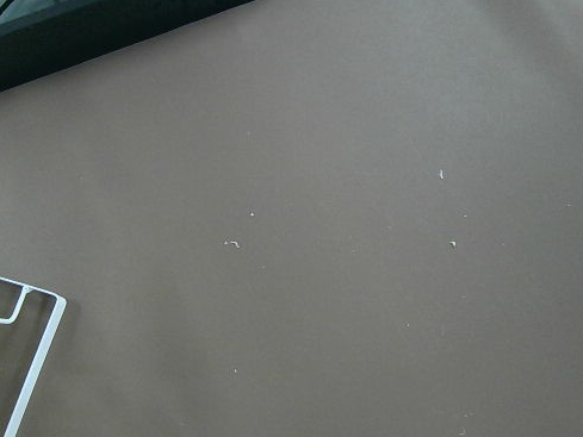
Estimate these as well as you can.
1. Checking: how far is the point at column 169, row 367 from my camera right now?
Somewhere near 37.8 cm.
2. Checking: how far is the point at column 91, row 205 from my camera right now?
Somewhere near 41.7 cm.
3. Checking: how far is the point at column 110, row 150 from my camera right now?
Somewhere near 43.3 cm.
